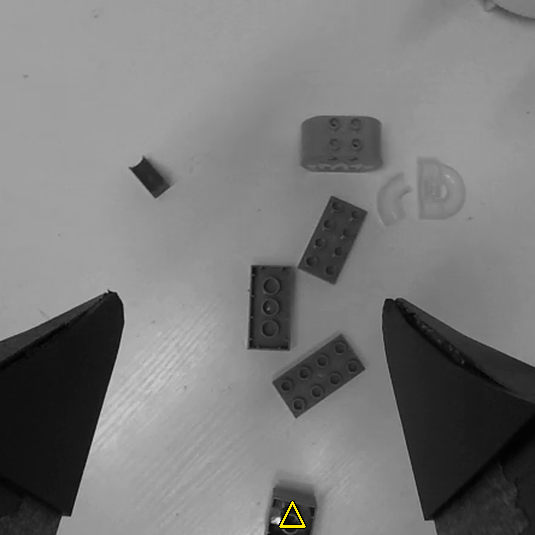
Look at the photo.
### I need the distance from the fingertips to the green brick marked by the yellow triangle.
9.5 in

